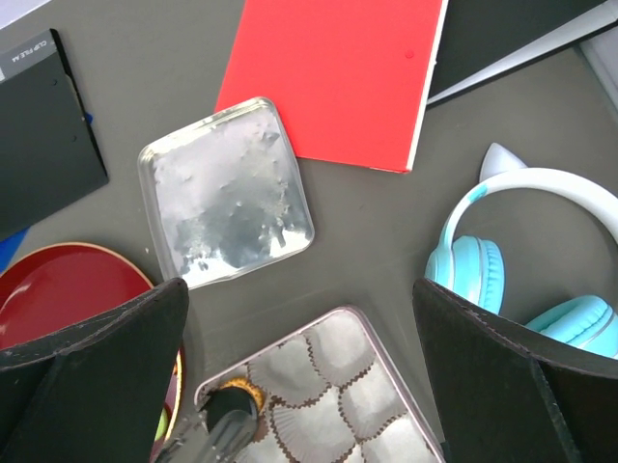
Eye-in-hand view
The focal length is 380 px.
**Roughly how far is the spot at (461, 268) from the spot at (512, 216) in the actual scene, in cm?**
Estimated: 10.9 centimeters.

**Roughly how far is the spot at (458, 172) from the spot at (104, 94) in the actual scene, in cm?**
Estimated: 45.4 centimeters.

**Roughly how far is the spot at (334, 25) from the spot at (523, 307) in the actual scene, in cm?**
Estimated: 35.4 centimeters.

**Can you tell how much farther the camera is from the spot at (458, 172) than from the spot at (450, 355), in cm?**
Depth difference is 27.8 centimeters.

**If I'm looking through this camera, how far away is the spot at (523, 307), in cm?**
Depth: 36.2 centimeters.

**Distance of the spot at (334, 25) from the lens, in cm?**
41.4 centimeters from the camera.

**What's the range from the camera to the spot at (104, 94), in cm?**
About 49.6 centimeters.

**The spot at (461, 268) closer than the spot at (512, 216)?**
Yes

